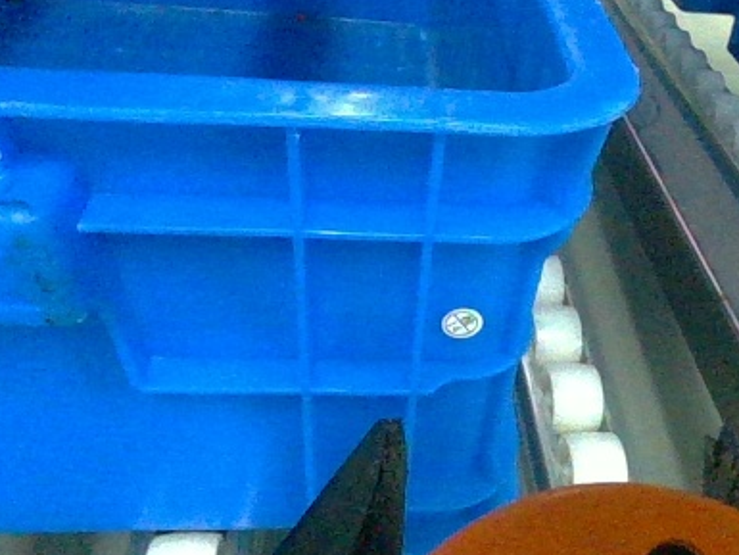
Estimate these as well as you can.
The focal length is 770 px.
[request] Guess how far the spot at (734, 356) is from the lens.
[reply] 313 mm
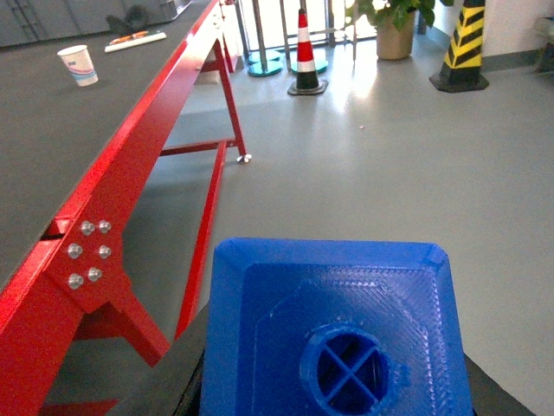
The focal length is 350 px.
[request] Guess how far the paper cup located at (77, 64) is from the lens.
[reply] 925 mm
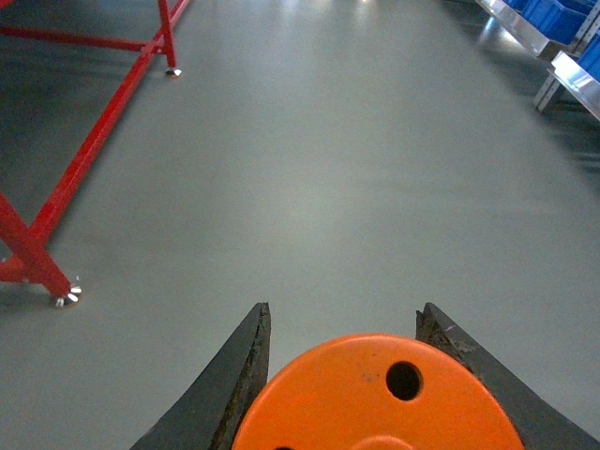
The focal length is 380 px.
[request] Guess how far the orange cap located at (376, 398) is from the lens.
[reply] 63 mm
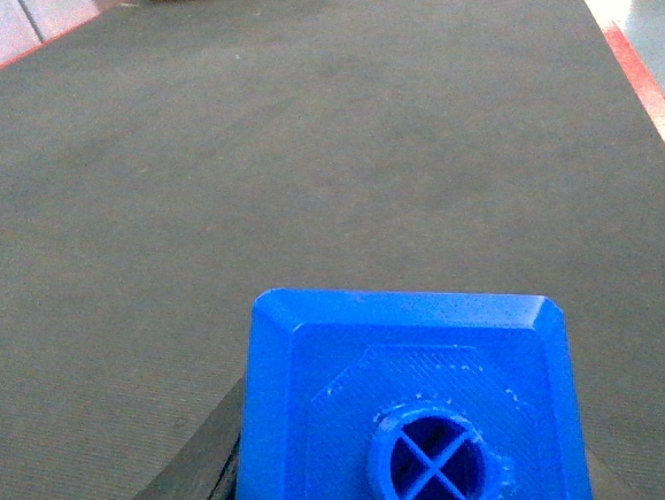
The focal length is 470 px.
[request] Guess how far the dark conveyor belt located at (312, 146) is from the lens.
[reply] 593 mm
